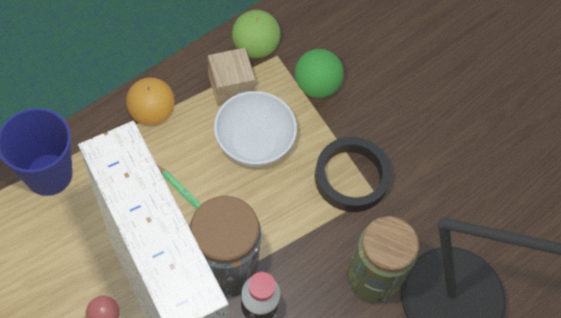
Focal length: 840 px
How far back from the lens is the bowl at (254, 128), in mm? 1135 millimeters
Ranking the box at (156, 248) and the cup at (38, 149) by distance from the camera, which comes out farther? the cup
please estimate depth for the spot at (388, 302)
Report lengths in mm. 1045 millimeters
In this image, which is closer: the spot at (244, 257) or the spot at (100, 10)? the spot at (244, 257)
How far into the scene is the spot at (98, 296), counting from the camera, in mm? 996 millimeters
